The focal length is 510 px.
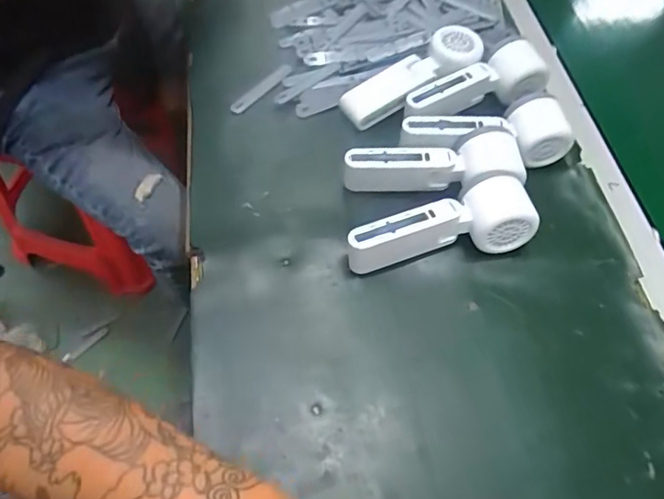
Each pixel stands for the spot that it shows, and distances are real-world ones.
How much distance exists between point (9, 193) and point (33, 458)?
105.7 cm

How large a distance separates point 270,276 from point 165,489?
0.199 metres

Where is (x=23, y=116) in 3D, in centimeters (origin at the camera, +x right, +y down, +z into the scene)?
(-43.9, -18.8, 72.9)

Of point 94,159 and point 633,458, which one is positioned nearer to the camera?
point 633,458

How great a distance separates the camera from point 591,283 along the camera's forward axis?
47.0 centimetres

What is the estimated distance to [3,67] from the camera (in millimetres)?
712

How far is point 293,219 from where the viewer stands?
49.1 centimetres

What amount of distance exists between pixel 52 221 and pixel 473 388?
1227 mm

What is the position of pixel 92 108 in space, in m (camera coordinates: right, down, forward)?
(-0.343, -0.202, 0.735)

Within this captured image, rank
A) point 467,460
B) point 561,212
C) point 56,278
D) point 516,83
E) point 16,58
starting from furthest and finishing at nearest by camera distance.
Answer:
point 56,278
point 16,58
point 516,83
point 561,212
point 467,460

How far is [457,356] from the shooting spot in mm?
423

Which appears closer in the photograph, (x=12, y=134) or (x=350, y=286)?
(x=350, y=286)

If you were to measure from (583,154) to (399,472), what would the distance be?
0.370 metres

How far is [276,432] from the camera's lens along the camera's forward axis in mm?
383

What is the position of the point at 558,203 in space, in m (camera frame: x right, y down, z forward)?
(0.224, -0.046, 0.508)

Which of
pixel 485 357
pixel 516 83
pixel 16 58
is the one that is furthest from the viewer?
pixel 16 58

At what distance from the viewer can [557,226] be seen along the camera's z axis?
495mm

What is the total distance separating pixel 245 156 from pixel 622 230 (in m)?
0.375

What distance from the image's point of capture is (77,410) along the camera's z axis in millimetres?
311

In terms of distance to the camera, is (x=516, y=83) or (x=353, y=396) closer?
(x=353, y=396)

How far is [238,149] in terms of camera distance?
51.6cm

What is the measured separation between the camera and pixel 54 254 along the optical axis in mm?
1180

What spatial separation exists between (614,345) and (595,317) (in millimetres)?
29
